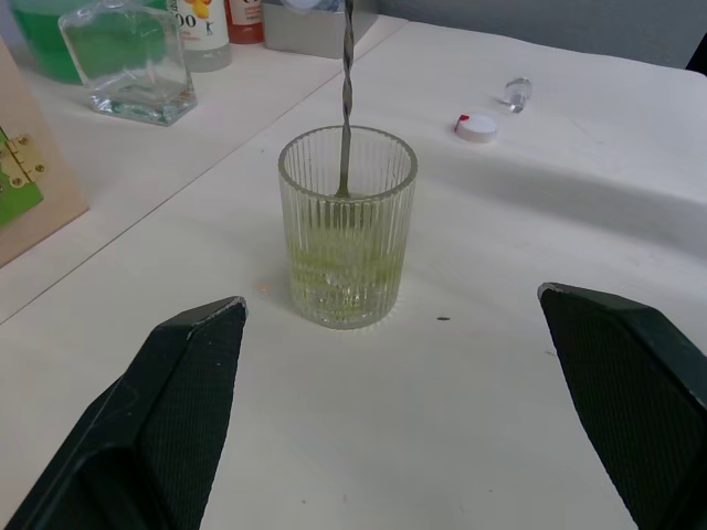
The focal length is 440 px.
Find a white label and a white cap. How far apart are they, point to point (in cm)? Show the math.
White label: at (200, 17), depth ≈ 45.6 cm
White cap: at (475, 127), depth ≈ 40.3 cm
Difference in the image plane ≈ 30.5 cm
Depth difference = 45.6 − 40.3 = 5.3 cm
Total distance = √(difference in the image plane² + depth difference²) = √(30.5² + 5.3²) = 31.0 cm
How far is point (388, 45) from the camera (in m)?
0.58
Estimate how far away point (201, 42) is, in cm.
47.0
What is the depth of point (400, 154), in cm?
22.3
